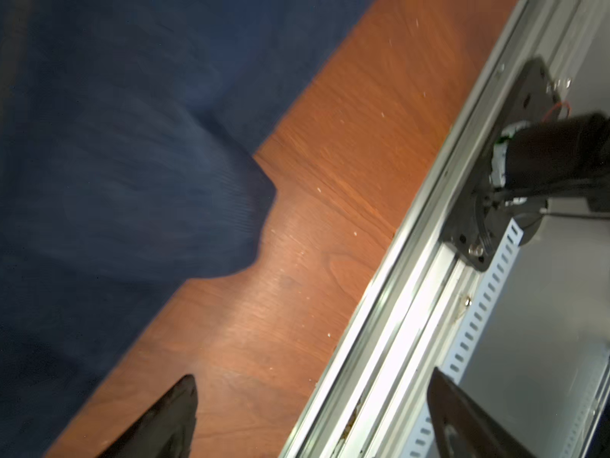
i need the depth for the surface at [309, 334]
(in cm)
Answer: 19 cm
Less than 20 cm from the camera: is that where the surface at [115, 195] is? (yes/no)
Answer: Yes
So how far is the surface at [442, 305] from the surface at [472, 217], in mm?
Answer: 85 mm
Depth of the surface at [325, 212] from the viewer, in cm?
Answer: 18 cm
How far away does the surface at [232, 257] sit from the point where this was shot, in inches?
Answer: 6 in
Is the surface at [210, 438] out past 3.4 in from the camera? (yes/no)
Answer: Yes
